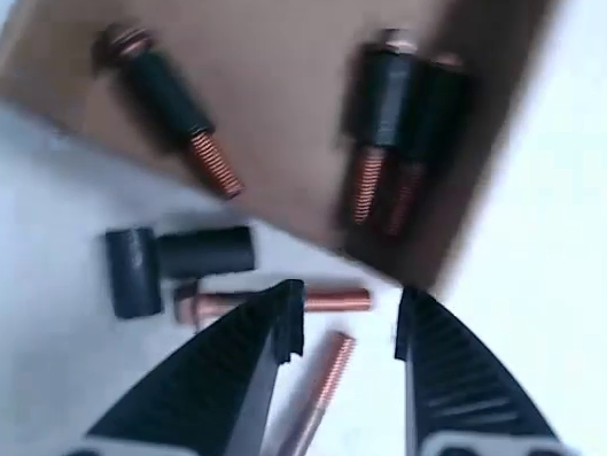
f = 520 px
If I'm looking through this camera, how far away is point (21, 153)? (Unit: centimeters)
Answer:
19.8 centimeters
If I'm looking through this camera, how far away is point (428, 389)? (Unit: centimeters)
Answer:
9.4 centimeters
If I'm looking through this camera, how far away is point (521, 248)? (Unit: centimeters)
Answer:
20.5 centimeters
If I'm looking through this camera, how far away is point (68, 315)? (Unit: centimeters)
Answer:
19.6 centimeters
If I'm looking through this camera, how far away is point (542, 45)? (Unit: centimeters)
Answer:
15.4 centimeters
